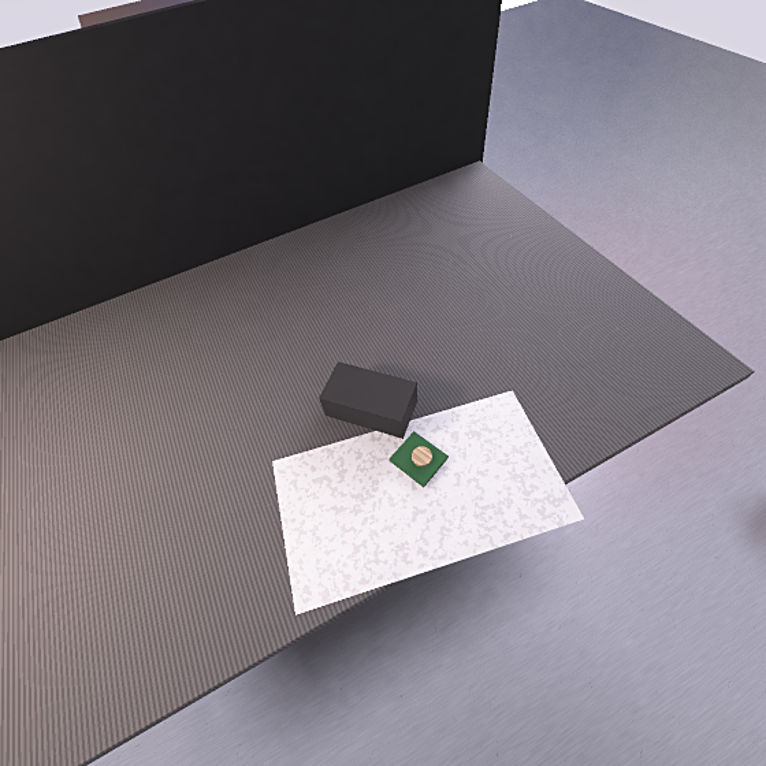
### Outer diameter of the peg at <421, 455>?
3.9 cm

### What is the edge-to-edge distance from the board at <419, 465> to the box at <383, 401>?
0.9 cm

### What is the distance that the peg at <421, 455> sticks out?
0.8 cm

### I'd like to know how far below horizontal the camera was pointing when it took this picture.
56 degrees

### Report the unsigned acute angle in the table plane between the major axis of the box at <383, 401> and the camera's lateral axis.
21 degrees

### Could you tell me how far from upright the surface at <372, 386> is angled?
90 degrees

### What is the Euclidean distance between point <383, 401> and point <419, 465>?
14.3 cm

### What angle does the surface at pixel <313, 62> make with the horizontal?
90 degrees

